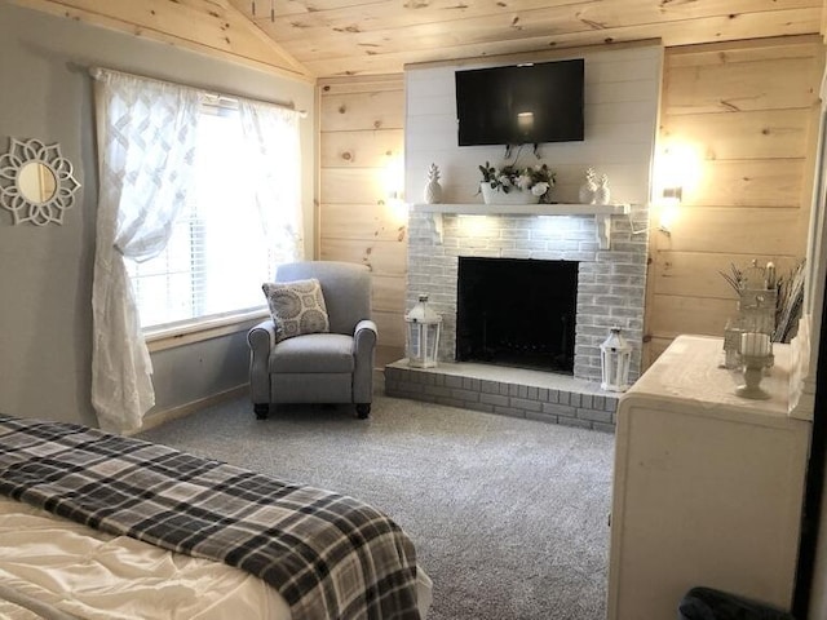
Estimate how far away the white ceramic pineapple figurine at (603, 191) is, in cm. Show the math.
Opposite edges: (603, 174), (602, 205)
Actual size ~ 19.0 cm
Size in the image = sqrt((603 - 602)**2 + (205 - 174)**2) = 31 px
Focal length ~ 700 px
Distance from the camera = focal length * actual size / size in the image = 700 * 19.0 / 31 = 429.0 cm
